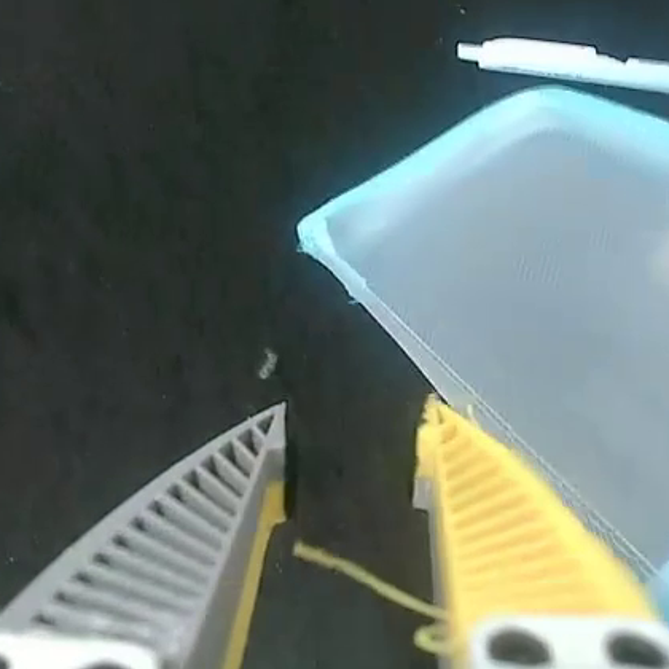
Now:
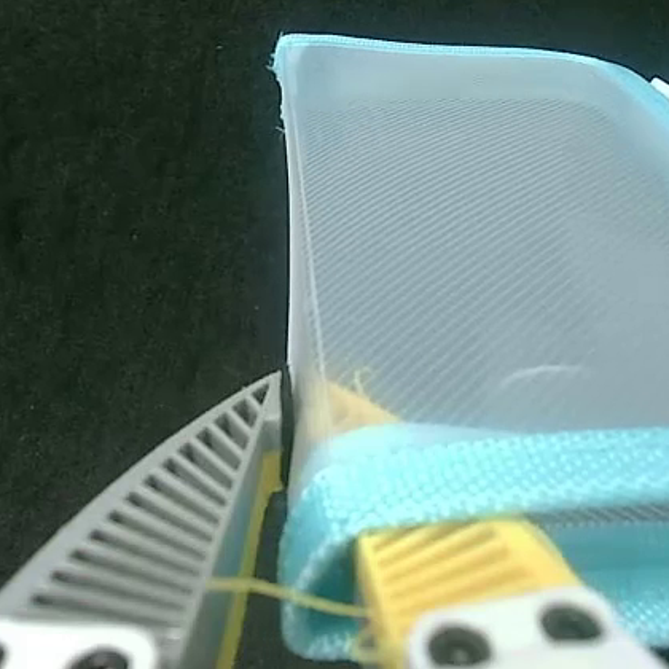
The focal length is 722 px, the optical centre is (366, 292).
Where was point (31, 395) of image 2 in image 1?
[68, 425]
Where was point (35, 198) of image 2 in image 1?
[20, 278]
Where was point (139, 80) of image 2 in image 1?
[65, 159]
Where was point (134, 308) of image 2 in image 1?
[121, 337]
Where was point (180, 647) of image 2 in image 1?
on the gripper
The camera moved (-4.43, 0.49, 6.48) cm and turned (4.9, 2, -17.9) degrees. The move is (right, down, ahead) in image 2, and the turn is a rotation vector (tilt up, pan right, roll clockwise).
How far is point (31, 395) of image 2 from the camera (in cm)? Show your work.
In image 1: (68, 425)
Lens distortion: small
Without the rotation = (68, 425) rotated by (-4.9, -2, 17.9) degrees = (-3, 386)
Disparity in x = -3 - 31 = -34 px
Pixels from centre = -3 - 366 = -369 px
Depth = (focal length · move right - pixels from centre · move ahead) / disparity = (722 · (-4.43) - (-369) · 6.48) / (-34) = (-3198.46 - (-2391.12)) / (-34) = -807.34 / (-34) = 23.7 cm
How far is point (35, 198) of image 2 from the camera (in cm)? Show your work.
In image 1: (20, 278)
Lens distortion: small
Without the rotation = (20, 278) rotated by (-4.9, -2, 17.9) degrees = (2, 228)
Disparity in x = 2 - 35 = -33 px
Pixels from centre = 2 - 366 = -364 px
Depth = (focal length · move right - pixels from centre · move ahead) / disparity = (722 · (-4.43) - (-364) · 6.48) / (-33) = (-3198.46 - (-2358.72)) / (-33) = -839.74 / (-33) = 25.4 cm
